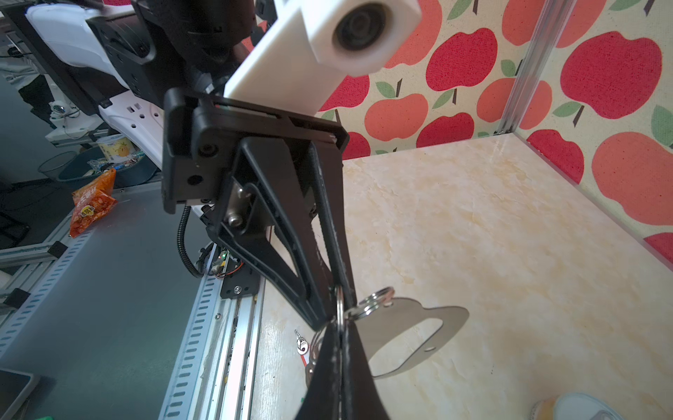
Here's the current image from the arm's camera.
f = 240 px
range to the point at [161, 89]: 0.180 meters
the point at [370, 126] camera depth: 0.705 meters
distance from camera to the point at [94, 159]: 0.741 meters
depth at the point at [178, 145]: 0.103 meters
